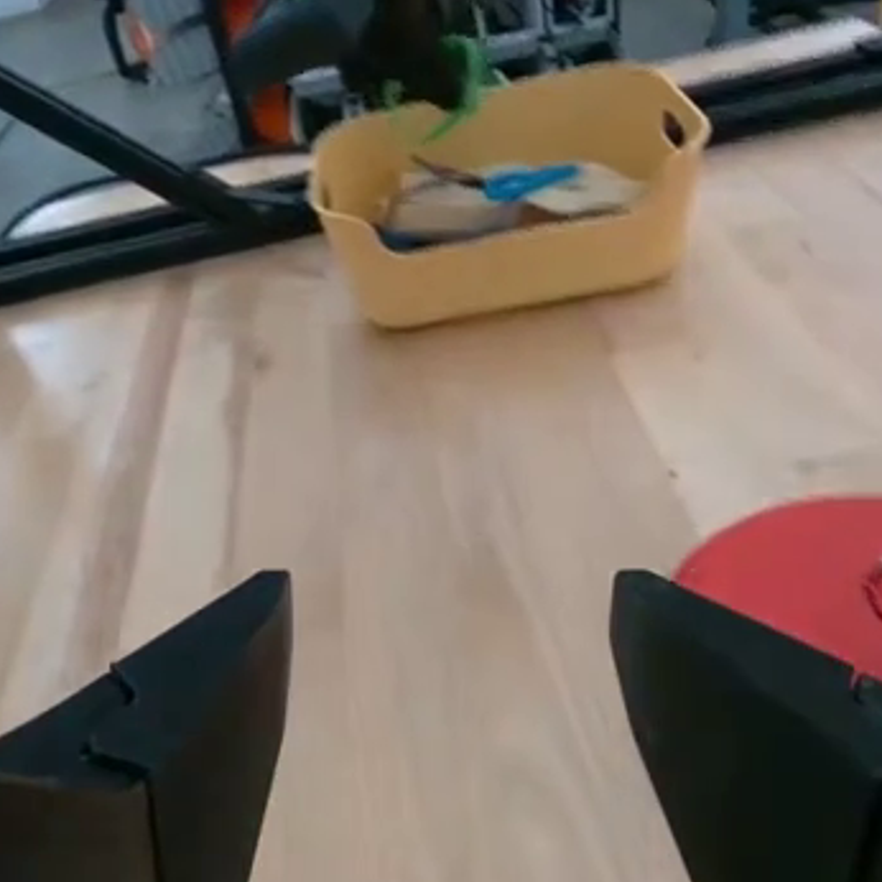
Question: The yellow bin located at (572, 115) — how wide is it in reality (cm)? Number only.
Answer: 18.6

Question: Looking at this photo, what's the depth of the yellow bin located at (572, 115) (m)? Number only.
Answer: 0.509

